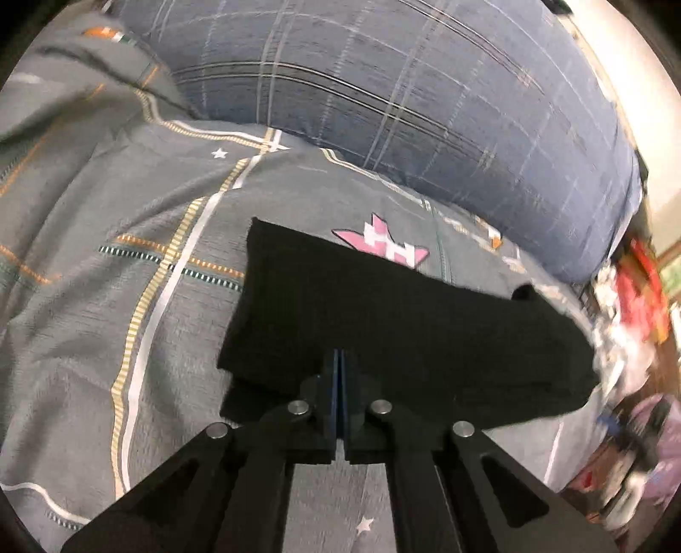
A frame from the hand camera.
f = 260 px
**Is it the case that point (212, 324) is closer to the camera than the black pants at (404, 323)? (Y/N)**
Y

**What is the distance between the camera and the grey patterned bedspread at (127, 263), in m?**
approximately 0.125 m

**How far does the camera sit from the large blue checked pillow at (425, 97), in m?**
approximately 0.246 m

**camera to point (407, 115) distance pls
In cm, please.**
approximately 26.3 cm

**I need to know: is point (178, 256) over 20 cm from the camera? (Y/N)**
N

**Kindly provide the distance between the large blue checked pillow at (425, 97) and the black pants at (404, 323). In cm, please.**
approximately 27.2 cm

